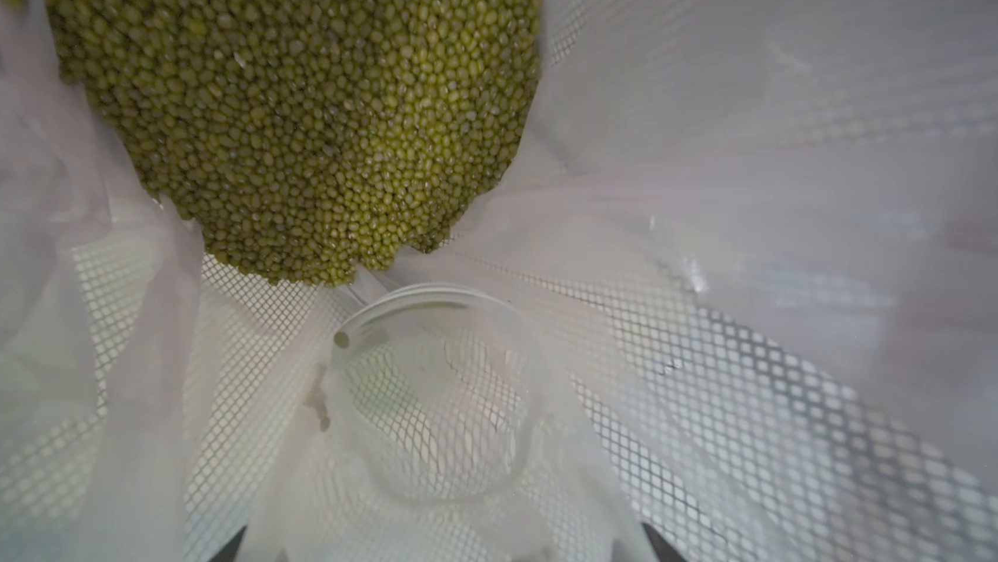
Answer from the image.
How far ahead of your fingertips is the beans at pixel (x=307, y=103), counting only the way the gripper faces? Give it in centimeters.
Estimated 12 centimeters.

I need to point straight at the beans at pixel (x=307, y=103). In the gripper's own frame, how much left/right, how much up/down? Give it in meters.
Shift 0.06 meters to the left and 0.09 meters up.

